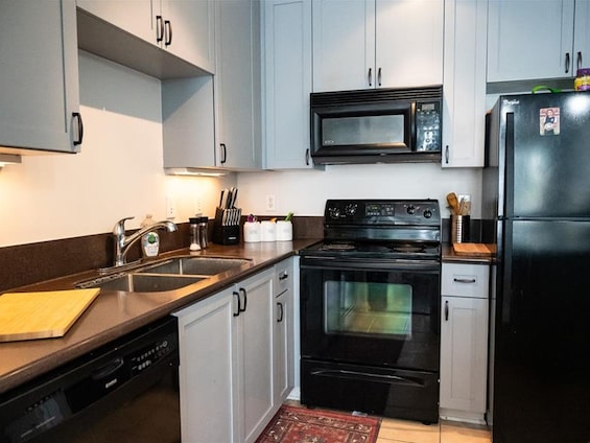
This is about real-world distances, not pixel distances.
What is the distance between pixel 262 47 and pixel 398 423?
237 centimetres

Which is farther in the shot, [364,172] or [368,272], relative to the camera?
[364,172]

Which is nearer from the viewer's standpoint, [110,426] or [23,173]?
[110,426]

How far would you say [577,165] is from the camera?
180 centimetres

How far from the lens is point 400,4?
248 centimetres

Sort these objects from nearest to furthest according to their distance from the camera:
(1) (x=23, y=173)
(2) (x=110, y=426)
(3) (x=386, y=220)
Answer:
(2) (x=110, y=426), (1) (x=23, y=173), (3) (x=386, y=220)

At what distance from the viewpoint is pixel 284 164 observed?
279 centimetres

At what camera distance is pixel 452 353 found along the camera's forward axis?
2212 millimetres

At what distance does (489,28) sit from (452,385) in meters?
1.93

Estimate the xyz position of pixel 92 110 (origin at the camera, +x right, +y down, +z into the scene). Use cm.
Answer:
(-86, -47, 187)

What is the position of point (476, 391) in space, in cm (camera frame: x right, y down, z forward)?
(94, 88, 220)

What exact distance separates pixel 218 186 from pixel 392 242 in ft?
3.89

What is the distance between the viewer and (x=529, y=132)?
1850 millimetres

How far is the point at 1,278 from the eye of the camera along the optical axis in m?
1.48

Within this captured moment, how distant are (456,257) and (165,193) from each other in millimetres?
1564

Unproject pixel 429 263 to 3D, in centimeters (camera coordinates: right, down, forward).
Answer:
(69, 22, 221)

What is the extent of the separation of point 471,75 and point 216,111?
4.67 feet

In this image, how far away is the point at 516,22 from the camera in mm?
2303

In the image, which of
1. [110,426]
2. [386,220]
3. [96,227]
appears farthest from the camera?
[386,220]

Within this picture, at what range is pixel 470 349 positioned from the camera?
7.17 feet

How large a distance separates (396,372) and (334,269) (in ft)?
2.08

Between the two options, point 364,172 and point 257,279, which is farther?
point 364,172

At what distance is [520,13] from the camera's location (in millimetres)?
2293
